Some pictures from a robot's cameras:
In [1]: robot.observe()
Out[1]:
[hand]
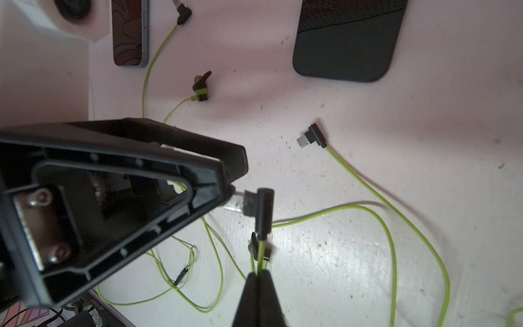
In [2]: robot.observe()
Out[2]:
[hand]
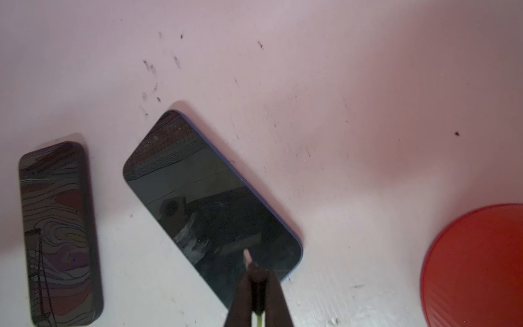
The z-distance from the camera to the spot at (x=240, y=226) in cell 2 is 17 cm.
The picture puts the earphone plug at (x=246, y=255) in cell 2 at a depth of 16 cm.
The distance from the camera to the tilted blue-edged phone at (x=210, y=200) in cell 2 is 17 cm.
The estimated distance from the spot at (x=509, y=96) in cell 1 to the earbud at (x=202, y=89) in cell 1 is 24 cm.
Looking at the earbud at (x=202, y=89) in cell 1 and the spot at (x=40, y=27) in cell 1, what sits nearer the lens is the spot at (x=40, y=27) in cell 1.
